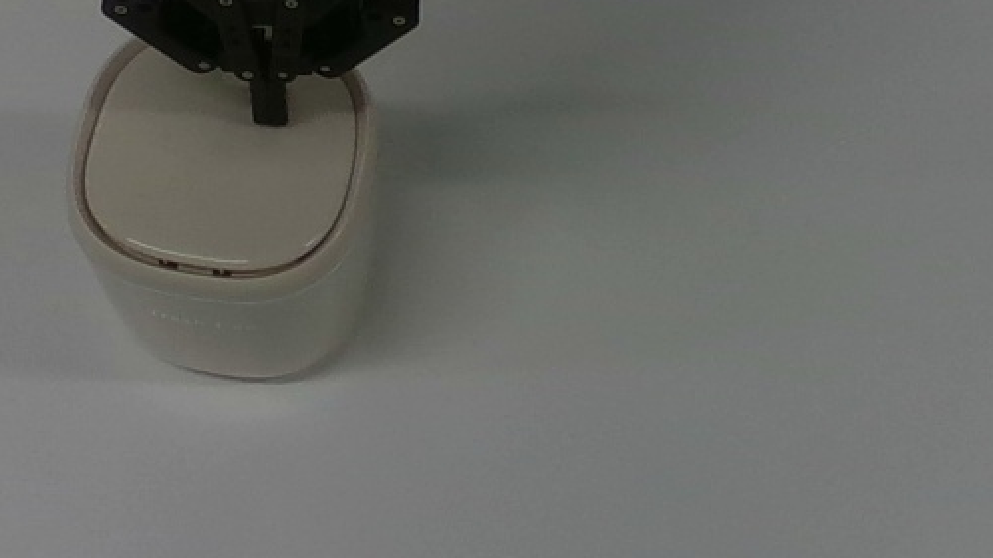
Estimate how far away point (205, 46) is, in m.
0.72
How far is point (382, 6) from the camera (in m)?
0.70
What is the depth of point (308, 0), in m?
0.69
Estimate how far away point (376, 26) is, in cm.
70.3
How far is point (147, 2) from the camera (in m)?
0.70
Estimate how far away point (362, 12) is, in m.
0.70
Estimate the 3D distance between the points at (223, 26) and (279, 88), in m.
0.06
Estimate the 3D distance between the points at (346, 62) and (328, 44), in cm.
1.3
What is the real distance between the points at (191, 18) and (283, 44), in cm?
5.1
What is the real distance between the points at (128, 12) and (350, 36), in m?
0.09
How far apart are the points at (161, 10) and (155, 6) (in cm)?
0.9
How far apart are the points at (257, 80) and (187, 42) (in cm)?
3.6
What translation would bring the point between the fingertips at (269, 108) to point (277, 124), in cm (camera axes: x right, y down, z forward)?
0.5, 0.7, -1.0
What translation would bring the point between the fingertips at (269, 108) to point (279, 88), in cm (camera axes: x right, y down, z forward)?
0.8, -0.7, -3.5
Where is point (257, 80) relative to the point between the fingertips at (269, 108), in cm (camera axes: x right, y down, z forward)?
0.0, -1.0, -4.1
